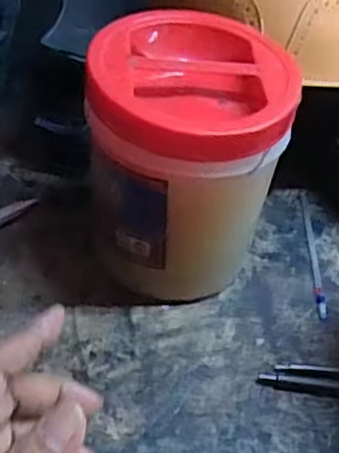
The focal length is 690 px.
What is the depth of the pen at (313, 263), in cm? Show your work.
Edge pixels: (301, 193), (324, 319)
Actual span across the line of sight: about 9.3 cm
Span in the image = sqrt((324 - 301)^2 + (319 - 193)^2) = 128 px
Distance = focal length * actual span / span in the image = 690 * 9.3 / 128 = 50.1 cm
